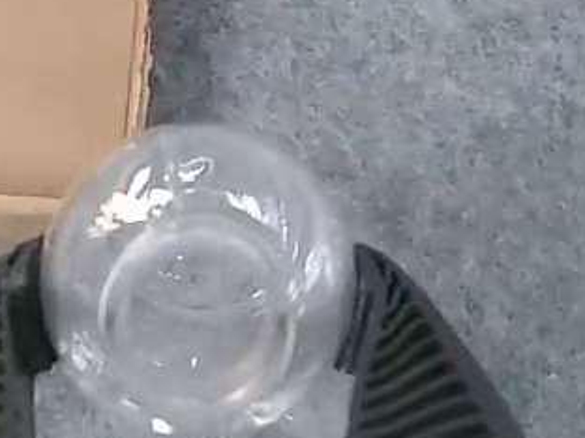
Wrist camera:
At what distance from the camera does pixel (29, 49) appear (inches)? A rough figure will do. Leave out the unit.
12
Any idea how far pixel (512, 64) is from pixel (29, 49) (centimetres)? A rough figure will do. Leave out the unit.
19
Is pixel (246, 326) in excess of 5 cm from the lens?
yes
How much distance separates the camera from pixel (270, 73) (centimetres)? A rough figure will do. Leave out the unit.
32
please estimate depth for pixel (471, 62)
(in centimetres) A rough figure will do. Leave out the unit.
34
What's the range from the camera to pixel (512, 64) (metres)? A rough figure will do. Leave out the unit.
0.34
